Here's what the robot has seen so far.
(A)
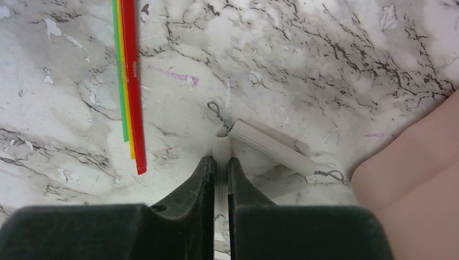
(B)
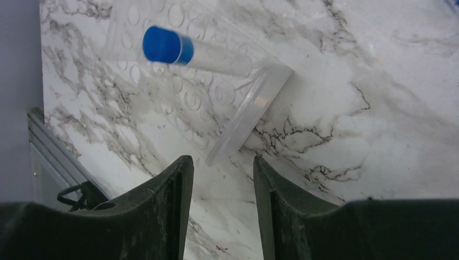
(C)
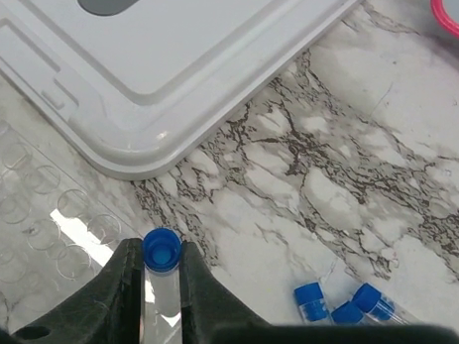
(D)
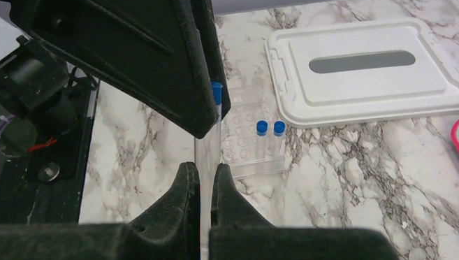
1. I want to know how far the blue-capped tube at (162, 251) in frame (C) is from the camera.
The camera depth at the blue-capped tube at (162, 251) in frame (C) is 13.3 centimeters.
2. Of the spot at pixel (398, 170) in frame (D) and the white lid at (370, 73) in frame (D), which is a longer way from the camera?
As for the spot at pixel (398, 170) in frame (D) and the white lid at (370, 73) in frame (D), the farther away is the white lid at (370, 73) in frame (D).
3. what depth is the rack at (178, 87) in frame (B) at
The distance from the camera to the rack at (178, 87) in frame (B) comes out to 20.3 centimeters.
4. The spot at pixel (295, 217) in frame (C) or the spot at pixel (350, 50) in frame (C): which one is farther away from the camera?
From the camera's viewpoint, the farther of the spot at pixel (295, 217) in frame (C) and the spot at pixel (350, 50) in frame (C) is the spot at pixel (350, 50) in frame (C).
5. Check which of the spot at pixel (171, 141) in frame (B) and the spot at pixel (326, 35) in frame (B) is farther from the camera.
Between the spot at pixel (171, 141) in frame (B) and the spot at pixel (326, 35) in frame (B), the more distant from the lens is the spot at pixel (171, 141) in frame (B).
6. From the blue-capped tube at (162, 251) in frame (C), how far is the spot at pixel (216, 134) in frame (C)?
The distance of the blue-capped tube at (162, 251) in frame (C) from the spot at pixel (216, 134) in frame (C) is about 12.9 centimeters.
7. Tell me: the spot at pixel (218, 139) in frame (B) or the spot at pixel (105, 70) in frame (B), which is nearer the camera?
From the camera's viewpoint, the closer of the spot at pixel (218, 139) in frame (B) and the spot at pixel (105, 70) in frame (B) is the spot at pixel (218, 139) in frame (B).
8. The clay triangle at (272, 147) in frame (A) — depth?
The estimated depth of the clay triangle at (272, 147) in frame (A) from the camera is 14.0 centimeters.
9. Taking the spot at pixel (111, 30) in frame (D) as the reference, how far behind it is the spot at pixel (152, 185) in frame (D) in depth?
Measured from the camera, the spot at pixel (152, 185) in frame (D) sits behind the spot at pixel (111, 30) in frame (D) by 28.9 centimeters.
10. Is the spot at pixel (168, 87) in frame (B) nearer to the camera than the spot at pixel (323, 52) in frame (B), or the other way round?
The nearer to the camera, of the spot at pixel (323, 52) in frame (B) and the spot at pixel (168, 87) in frame (B), is the spot at pixel (323, 52) in frame (B).
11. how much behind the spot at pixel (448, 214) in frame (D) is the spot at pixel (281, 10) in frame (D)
The offset in depth of the spot at pixel (281, 10) in frame (D) relative to the spot at pixel (448, 214) in frame (D) is 25.6 centimeters.
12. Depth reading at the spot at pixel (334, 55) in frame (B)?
The image puts the spot at pixel (334, 55) in frame (B) at a depth of 13.2 centimeters.
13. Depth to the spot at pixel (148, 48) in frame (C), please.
The spot at pixel (148, 48) in frame (C) sits 25.3 centimeters from the camera.
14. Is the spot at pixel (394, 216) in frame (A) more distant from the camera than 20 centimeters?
Nope
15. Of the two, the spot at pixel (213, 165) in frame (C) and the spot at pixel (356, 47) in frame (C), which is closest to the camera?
Between the spot at pixel (213, 165) in frame (C) and the spot at pixel (356, 47) in frame (C), the one closer to the camera is the spot at pixel (213, 165) in frame (C).
